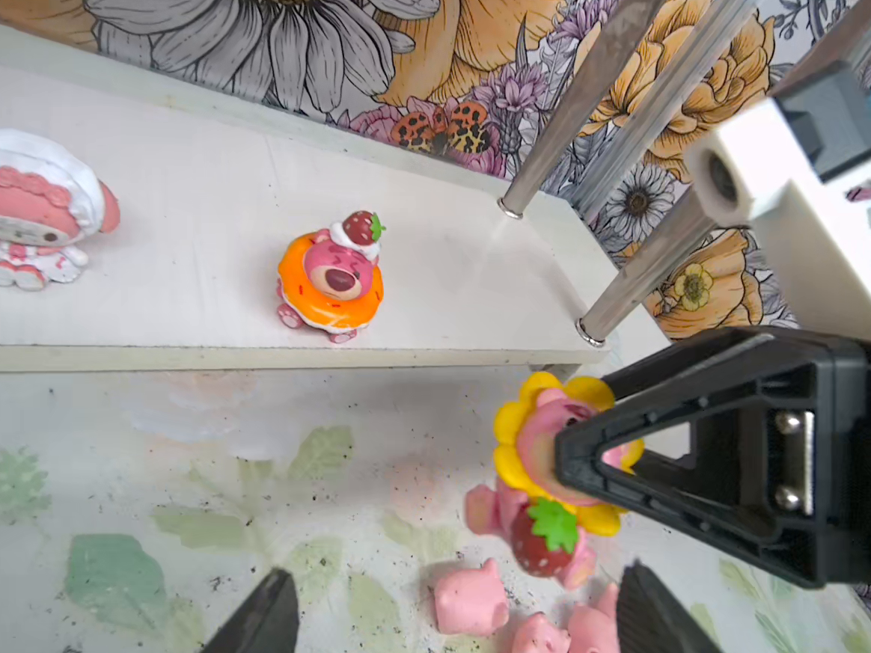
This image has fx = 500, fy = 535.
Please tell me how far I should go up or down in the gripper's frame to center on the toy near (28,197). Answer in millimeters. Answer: 39 millimeters up
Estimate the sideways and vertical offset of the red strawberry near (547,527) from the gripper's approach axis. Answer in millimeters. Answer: 29 millimeters to the right and 43 millimeters down
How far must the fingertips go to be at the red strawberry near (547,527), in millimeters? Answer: 75 millimeters
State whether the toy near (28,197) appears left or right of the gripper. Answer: left
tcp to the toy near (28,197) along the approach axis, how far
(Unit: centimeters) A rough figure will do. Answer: 13 centimeters
